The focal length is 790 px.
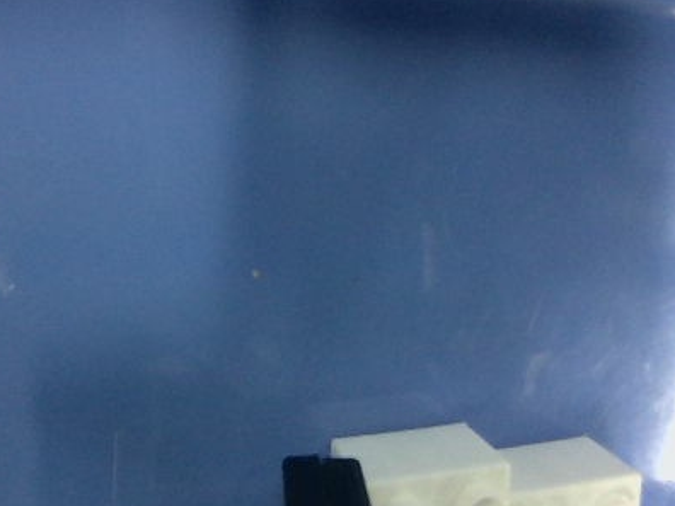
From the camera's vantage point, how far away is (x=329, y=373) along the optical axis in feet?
0.55

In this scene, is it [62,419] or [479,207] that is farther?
[479,207]

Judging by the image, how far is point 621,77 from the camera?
0.18 metres

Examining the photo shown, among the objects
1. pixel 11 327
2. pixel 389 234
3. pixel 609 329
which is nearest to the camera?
pixel 11 327

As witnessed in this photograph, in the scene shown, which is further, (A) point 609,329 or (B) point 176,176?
(A) point 609,329

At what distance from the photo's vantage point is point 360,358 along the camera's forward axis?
170 mm

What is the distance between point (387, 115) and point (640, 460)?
108 mm

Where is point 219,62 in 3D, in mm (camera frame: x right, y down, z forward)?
(-22, -36, 147)

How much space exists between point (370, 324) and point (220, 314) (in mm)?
33

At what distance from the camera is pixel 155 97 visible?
0.473 ft

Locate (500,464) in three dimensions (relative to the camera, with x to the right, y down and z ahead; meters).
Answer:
(0.032, 0.042, 0.163)

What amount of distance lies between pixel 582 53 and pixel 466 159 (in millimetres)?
34

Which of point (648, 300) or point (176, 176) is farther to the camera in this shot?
point (648, 300)

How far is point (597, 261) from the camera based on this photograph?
185 millimetres

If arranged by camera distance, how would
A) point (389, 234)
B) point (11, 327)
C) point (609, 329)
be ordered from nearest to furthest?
point (11, 327)
point (389, 234)
point (609, 329)

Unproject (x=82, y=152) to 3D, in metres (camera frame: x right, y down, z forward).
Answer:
(-0.047, -0.019, 0.142)

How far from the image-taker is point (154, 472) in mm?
159

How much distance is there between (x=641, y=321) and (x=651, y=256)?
0.01 m

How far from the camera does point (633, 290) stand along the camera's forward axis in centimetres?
19.0

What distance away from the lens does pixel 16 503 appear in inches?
5.93

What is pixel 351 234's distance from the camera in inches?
6.43

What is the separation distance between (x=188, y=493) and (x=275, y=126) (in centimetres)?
7.7
